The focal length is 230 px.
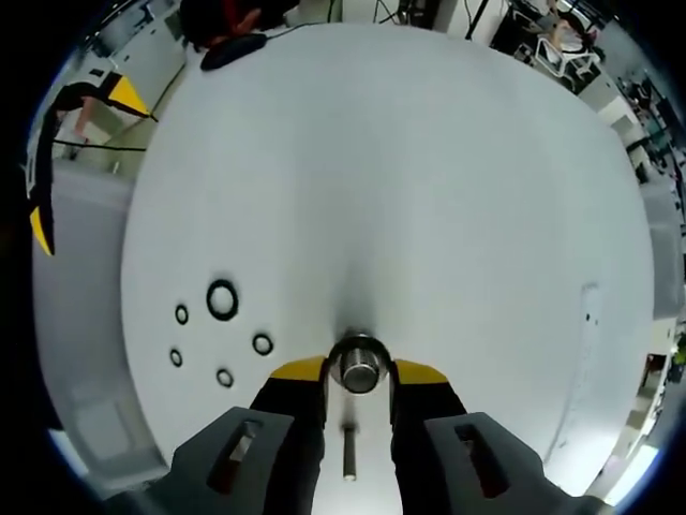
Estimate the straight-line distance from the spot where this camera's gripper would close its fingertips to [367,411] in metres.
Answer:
0.065

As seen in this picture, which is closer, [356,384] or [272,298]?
[356,384]

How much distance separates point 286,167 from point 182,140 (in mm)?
158

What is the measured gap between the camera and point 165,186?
0.586 ft

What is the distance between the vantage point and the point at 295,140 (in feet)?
0.595

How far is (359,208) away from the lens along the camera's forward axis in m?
0.173

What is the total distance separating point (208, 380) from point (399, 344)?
0.171 meters

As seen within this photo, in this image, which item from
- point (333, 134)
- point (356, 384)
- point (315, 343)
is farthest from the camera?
point (333, 134)

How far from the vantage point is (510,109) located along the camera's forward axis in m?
0.192

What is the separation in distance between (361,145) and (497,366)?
232 mm

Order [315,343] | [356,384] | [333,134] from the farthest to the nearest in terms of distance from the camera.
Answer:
[333,134]
[315,343]
[356,384]

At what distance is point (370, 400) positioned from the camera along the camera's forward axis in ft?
0.511

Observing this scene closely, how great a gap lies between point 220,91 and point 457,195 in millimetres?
305

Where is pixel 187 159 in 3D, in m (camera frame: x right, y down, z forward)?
(-0.178, -0.112, 0.182)

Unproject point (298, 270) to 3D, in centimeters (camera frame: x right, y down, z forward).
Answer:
(-3.9, 0.6, 16.8)

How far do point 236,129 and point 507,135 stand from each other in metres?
0.299

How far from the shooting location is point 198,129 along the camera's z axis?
0.186 metres

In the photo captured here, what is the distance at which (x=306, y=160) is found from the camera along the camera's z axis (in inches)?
7.03

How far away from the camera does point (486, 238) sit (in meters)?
0.171

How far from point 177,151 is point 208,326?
0.659 ft

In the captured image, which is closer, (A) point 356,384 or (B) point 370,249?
(A) point 356,384

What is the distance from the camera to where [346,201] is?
17.4cm

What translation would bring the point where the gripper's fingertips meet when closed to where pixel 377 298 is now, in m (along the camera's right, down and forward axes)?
(0.016, -0.035, 0.040)

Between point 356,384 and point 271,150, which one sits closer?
point 356,384

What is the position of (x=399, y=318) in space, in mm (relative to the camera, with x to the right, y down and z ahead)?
(36, 41, 164)

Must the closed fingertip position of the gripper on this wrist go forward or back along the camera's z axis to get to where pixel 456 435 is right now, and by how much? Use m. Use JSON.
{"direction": "back", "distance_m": 0.079}

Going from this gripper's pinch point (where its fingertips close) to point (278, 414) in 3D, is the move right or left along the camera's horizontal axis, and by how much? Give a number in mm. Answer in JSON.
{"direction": "left", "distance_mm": 27}
